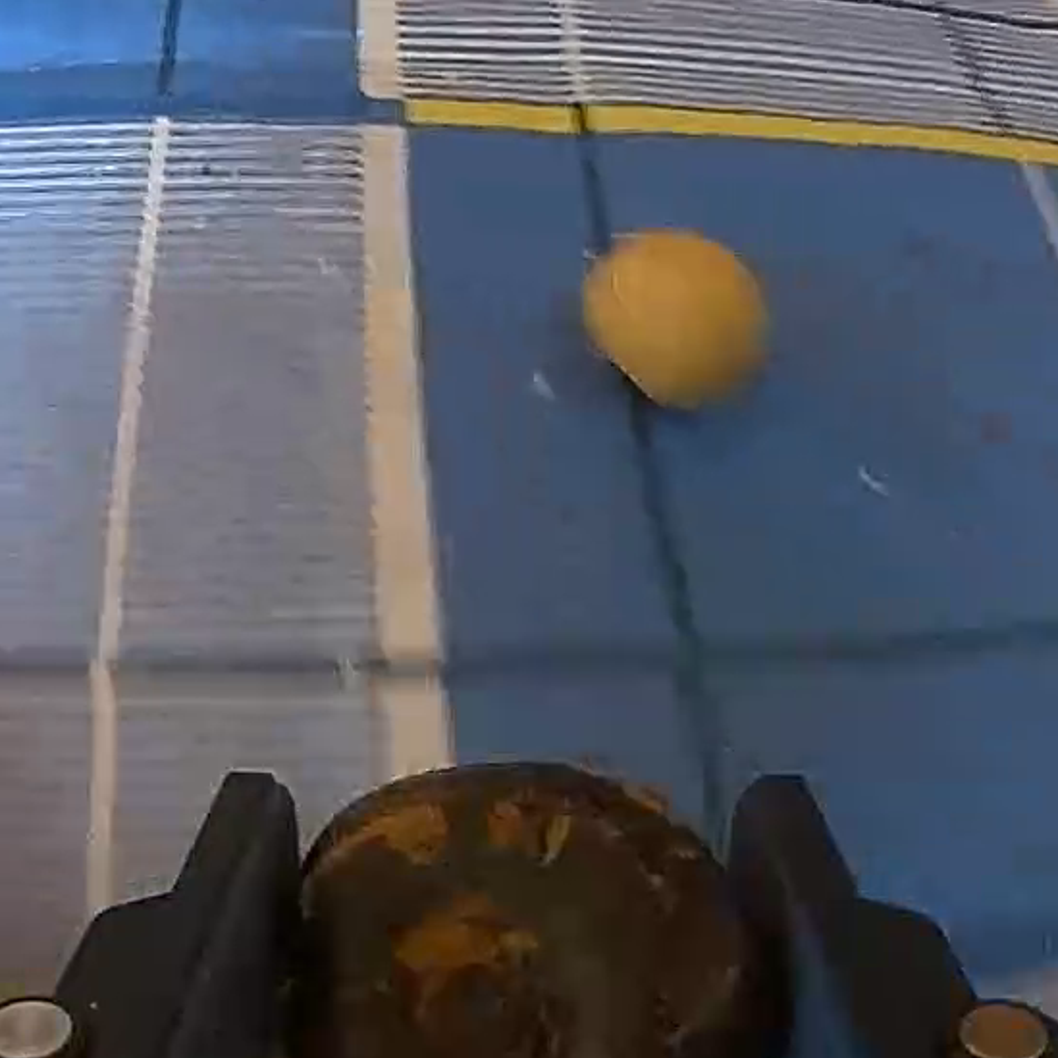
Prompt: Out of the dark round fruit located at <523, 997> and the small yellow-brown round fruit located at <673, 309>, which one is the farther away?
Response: small yellow-brown round fruit

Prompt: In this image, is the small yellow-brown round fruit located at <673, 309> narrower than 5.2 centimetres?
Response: yes

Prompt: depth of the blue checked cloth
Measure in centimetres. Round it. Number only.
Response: 18

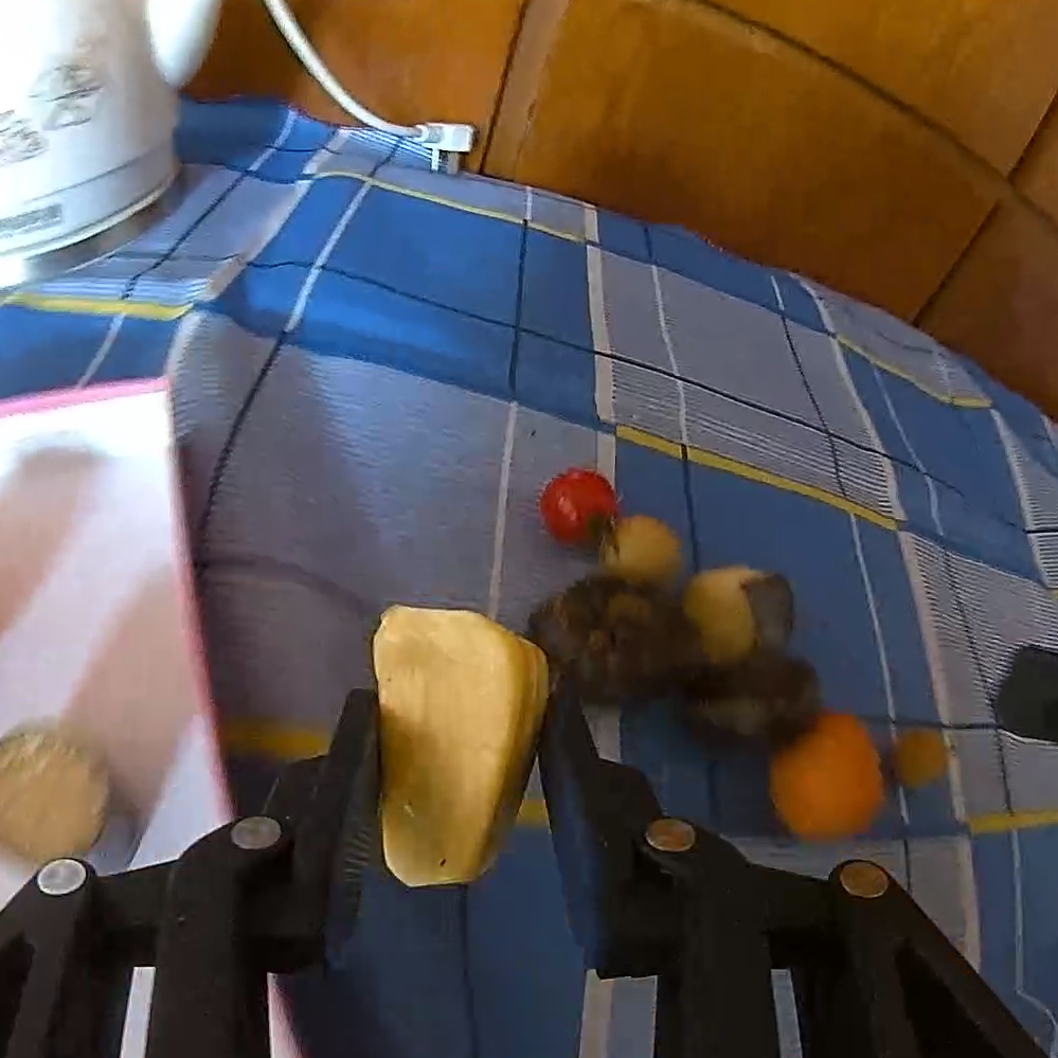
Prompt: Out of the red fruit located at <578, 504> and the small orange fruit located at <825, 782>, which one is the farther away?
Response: red fruit

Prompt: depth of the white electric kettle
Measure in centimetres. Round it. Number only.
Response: 17

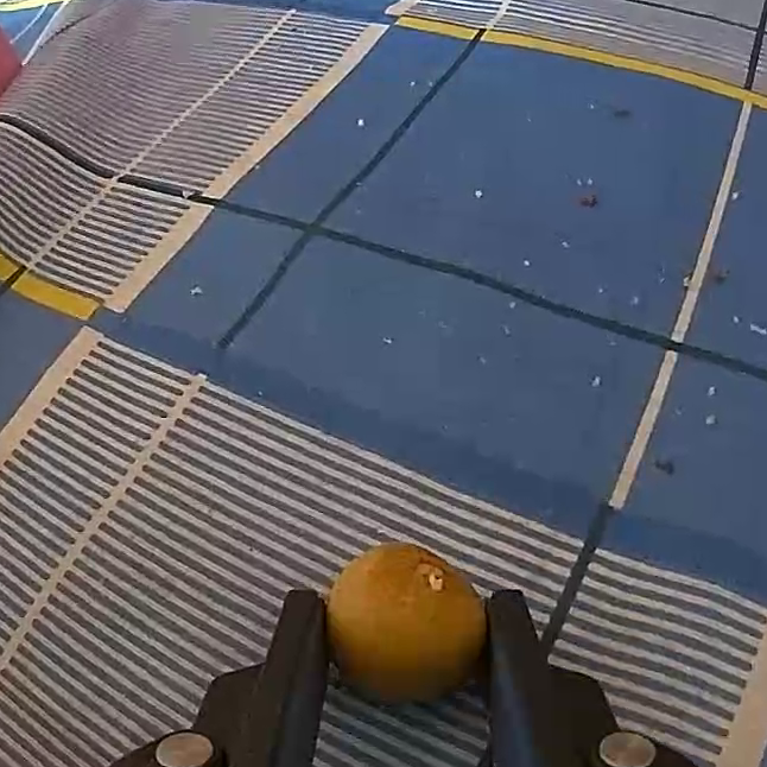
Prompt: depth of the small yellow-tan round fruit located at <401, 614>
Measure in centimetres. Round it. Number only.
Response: 11

